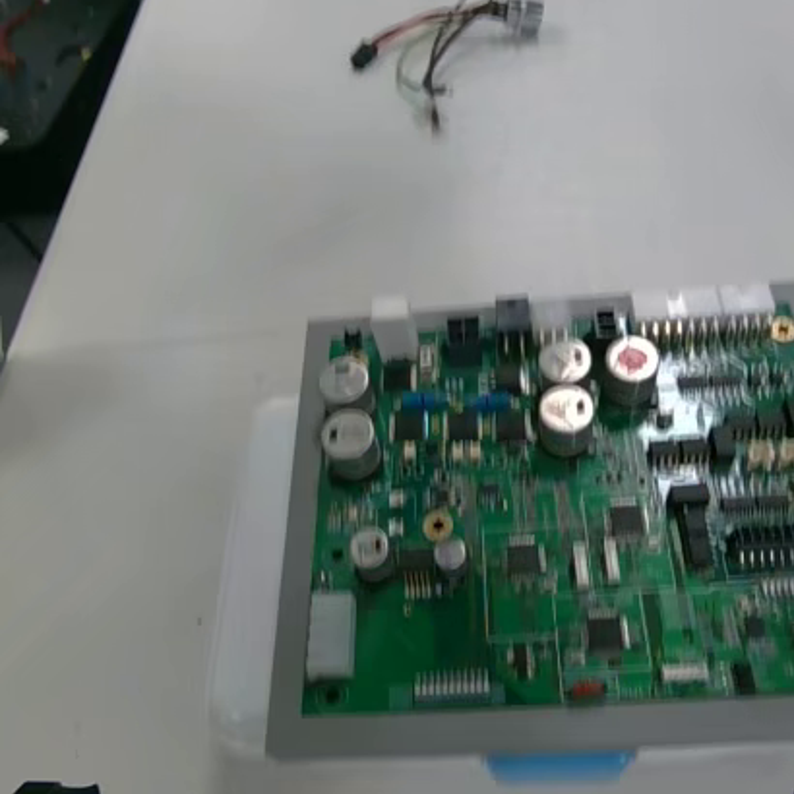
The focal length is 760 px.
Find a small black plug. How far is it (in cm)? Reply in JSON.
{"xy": [363, 55], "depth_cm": 64.6}
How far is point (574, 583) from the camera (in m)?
0.231
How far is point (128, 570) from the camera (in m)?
0.409
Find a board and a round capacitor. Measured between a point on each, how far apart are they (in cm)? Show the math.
Board: pixel (725, 523), depth ≈ 23.5 cm
Round capacitor: pixel (566, 421), depth ≈ 24.3 cm
Offset across the image ≈ 5.8 cm
Depth offset = 24.3 - 23.5 = 0.8 cm
Distance = sqrt(offset across the image^2 + depth offset^2) = sqrt(5.8^2 + 0.8^2) = 5.9 cm
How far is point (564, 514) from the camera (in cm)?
24.3
